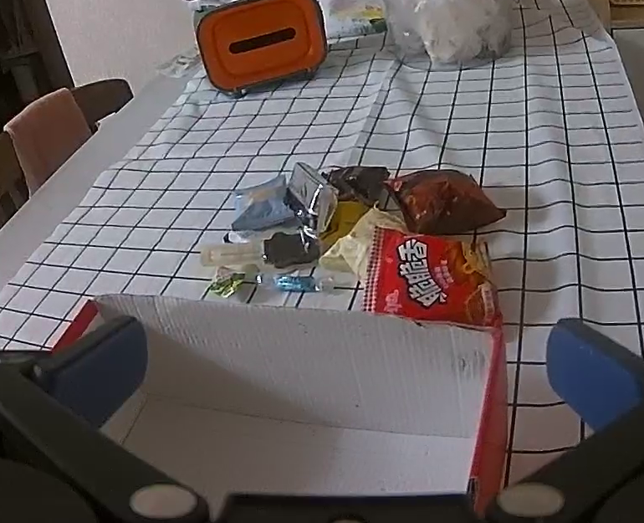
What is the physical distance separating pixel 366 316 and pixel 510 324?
16.7cm

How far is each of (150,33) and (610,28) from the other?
3.399ft

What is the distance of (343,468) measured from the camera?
398 mm

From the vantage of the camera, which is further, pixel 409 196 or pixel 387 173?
pixel 387 173

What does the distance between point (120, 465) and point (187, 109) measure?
91.5 cm

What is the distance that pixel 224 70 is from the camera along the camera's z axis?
35.07 inches

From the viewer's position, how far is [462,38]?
0.828 meters

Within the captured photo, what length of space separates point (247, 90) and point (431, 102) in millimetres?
310

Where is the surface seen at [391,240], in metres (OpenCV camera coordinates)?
(0.056, -0.017, 0.508)

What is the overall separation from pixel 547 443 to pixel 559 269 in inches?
6.78

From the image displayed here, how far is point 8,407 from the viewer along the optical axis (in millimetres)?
74

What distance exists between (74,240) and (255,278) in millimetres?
265

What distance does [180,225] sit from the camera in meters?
0.678

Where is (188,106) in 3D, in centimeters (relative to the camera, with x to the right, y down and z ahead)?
(-20.9, -23.6, 93.1)

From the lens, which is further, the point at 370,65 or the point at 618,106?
the point at 370,65

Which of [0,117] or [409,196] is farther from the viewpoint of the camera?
[0,117]

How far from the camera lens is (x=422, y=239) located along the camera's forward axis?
1.620ft

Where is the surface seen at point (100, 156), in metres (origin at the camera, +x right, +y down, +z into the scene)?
(-0.329, -0.148, 0.875)

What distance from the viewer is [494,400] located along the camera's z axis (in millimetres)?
301

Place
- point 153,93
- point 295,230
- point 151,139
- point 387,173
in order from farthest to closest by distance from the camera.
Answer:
point 153,93 > point 151,139 > point 387,173 > point 295,230

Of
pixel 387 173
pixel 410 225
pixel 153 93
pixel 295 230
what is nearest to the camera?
pixel 410 225

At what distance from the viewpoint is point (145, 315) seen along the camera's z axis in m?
0.417

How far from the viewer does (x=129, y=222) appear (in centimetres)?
70.7
